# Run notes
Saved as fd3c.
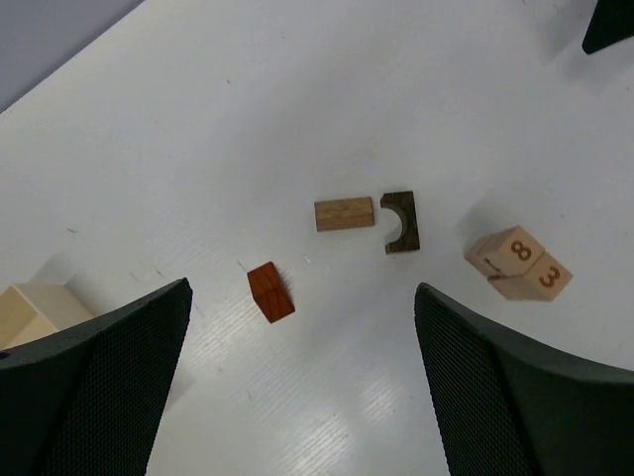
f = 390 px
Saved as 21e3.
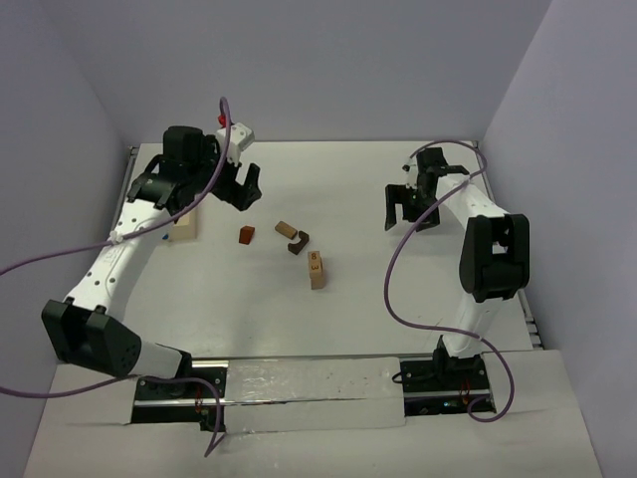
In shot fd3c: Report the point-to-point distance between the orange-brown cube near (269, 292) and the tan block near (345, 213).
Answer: 11.0cm
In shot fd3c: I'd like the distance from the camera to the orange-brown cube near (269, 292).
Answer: 38.0cm
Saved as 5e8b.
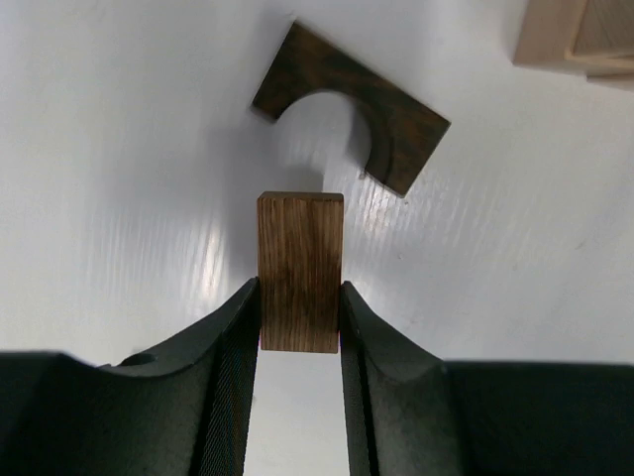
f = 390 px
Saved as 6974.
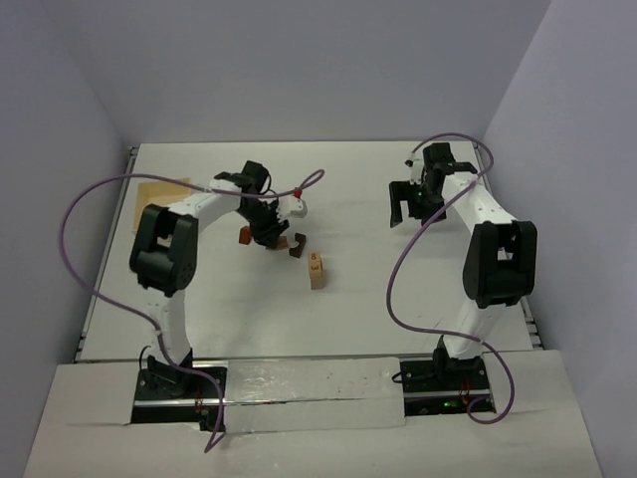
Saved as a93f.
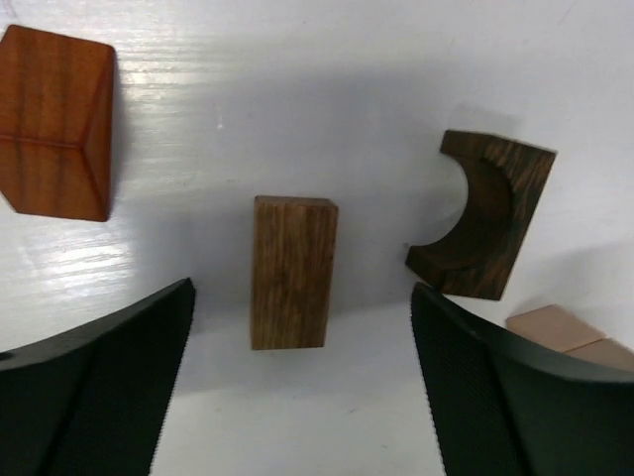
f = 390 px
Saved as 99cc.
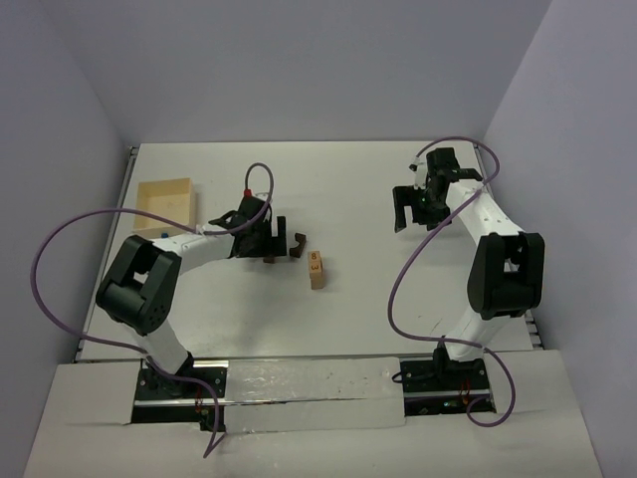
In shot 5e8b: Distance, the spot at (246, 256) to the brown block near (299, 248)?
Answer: 4.0cm
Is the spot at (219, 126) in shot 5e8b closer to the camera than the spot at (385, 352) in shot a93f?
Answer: Yes
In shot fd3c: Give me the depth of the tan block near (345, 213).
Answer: 40.1cm
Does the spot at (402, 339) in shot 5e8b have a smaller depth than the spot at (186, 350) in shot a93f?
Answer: Yes
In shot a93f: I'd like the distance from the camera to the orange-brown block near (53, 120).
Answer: 10.5cm
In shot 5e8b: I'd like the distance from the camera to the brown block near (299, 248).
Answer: 13.5cm
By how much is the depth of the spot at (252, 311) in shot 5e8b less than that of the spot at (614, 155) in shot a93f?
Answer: 5.4cm
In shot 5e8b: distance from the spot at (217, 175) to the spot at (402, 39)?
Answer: 8.7cm
